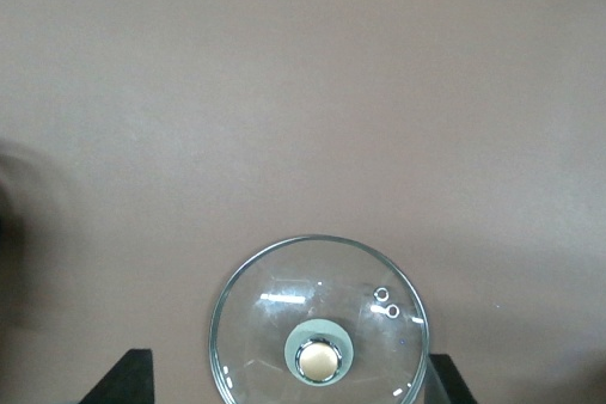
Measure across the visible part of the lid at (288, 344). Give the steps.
Physical size: about 24.1 cm
Endpoints: (210, 344), (428, 344)
Size in pixels = 428 - 210 = 218 px
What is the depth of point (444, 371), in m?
0.14
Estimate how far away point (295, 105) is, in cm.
50.9
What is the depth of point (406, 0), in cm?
50.6
